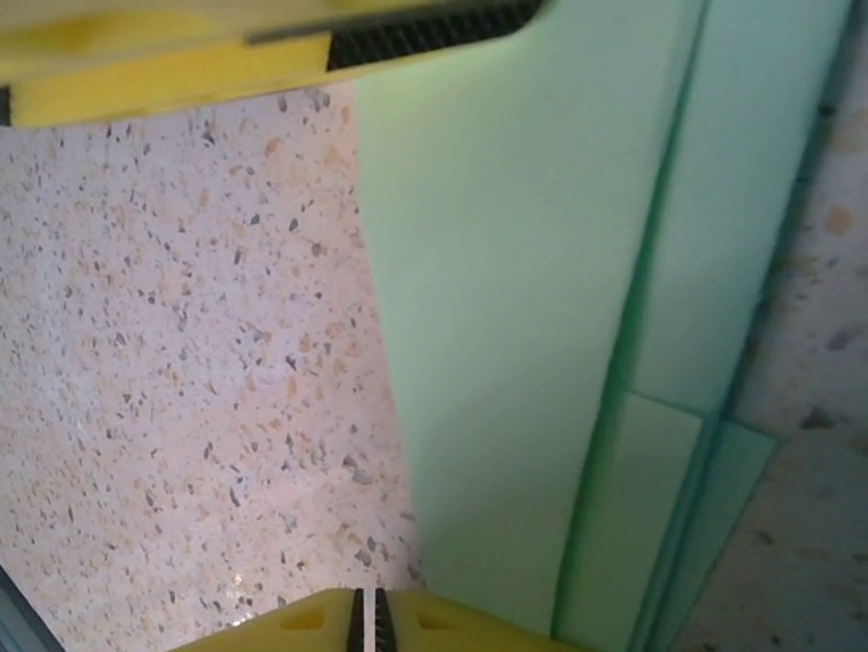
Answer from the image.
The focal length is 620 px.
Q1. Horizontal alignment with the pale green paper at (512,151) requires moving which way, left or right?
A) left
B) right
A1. B)

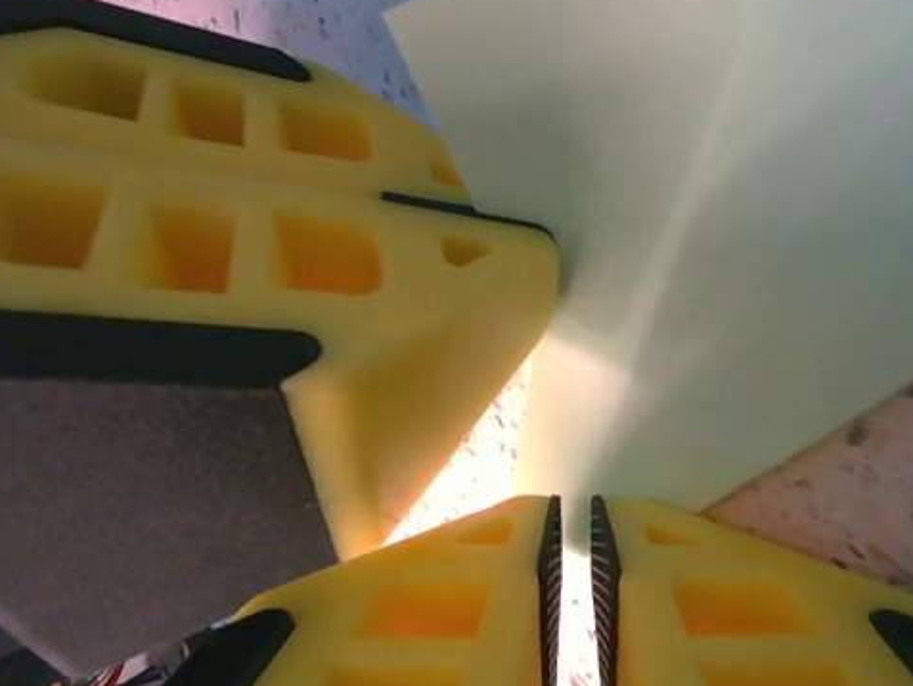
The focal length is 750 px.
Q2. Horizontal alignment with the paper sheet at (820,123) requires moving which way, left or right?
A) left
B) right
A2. B)

